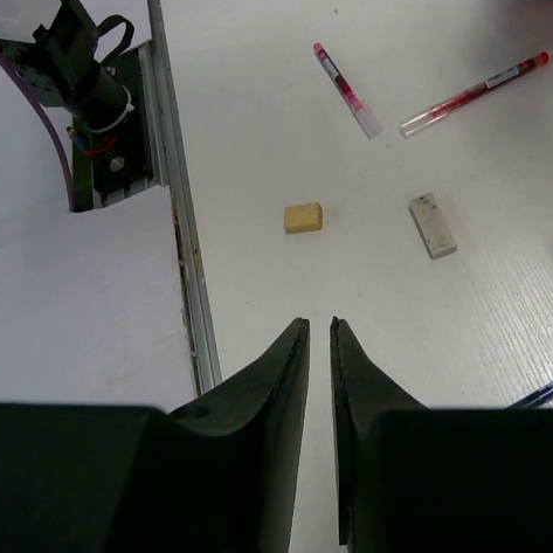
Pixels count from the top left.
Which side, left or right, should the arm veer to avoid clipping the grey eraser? Left.
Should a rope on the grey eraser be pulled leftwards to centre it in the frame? Yes.
